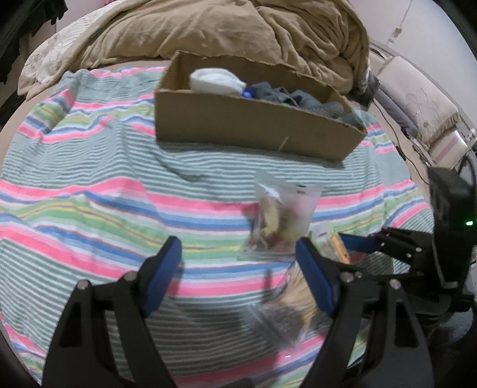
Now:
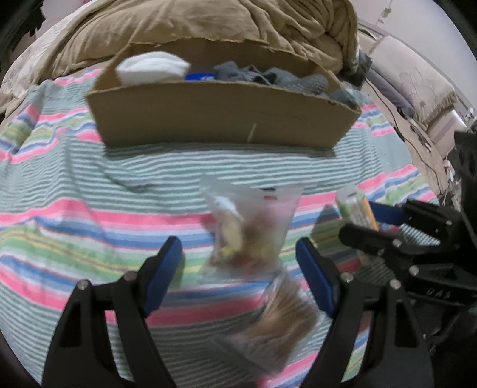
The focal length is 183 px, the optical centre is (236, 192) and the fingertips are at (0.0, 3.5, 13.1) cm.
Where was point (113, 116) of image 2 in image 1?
[174, 115]
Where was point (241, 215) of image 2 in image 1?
[283, 203]
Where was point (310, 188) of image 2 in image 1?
[324, 191]
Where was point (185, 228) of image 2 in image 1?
[228, 214]
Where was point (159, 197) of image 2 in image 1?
[209, 187]
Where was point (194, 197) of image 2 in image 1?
[238, 189]
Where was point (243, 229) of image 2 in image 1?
[280, 215]
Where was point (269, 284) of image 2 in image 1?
[291, 265]
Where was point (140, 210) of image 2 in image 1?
[191, 196]
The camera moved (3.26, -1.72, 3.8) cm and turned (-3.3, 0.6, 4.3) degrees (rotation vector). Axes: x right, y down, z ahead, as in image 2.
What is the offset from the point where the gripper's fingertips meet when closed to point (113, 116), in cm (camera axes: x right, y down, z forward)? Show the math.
In image 1: (174, 115)
Lens distortion: too large to triangulate
Depth ≈ 11.1 cm
Right of the camera ≈ -9.8 cm
Down from the camera ≈ -6.0 cm
Offset = (right, down, depth) − fingertips = (-9.8, -6.0, 11.1) − (0.0, 3.5, 13.1) = (-9.8, -9.5, -2.0) cm
If I closed now, would that point be between the fingertips? no
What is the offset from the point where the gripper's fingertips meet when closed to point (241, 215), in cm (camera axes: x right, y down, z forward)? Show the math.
In image 1: (283, 203)
Lens distortion: small
With the camera's turn undone = (283, 203) rotated by (3.3, -0.6, -4.3) degrees = (281, 189)
Parallax in x = 281 − 241 = 40 px
Pixels from centre = 281 − 236 = 45 px
Depth = (focal length × move right − pixels from centre × move ahead) ÷ parallax = (183 × 3.26 − 45 × 3.8) ÷ 40 = (596.58 − 171) ÷ 40 = 425.58 ÷ 40 = 10.6 cm
Right of the camera = (x − centre x) × depth ÷ focal length = (241 − 236) × 10.6 ÷ 183 = 0.3 cm
Down from the camera = (y − centre y) × depth ÷ focal length = (215 − 192) × 10.6 ÷ 183 = 1.3 cm
Offset = (right, down, depth) − fingertips = (0.3, 1.3, 10.6) − (0.0, 3.5, 13.1) = (0.3, -2.2, -2.5) cm
If I closed now, would that point be between the fingertips? no
